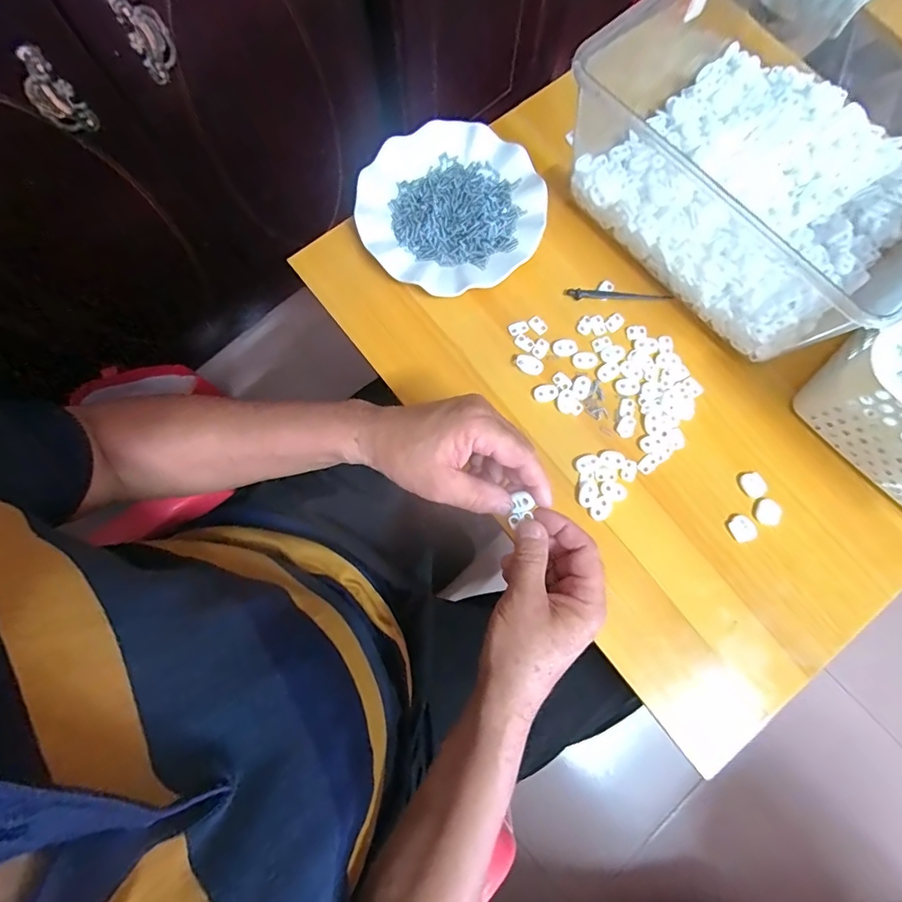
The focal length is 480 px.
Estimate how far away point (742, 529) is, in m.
0.426
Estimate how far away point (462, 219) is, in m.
0.469
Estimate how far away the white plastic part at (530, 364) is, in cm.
46.0
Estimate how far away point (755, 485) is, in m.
0.436
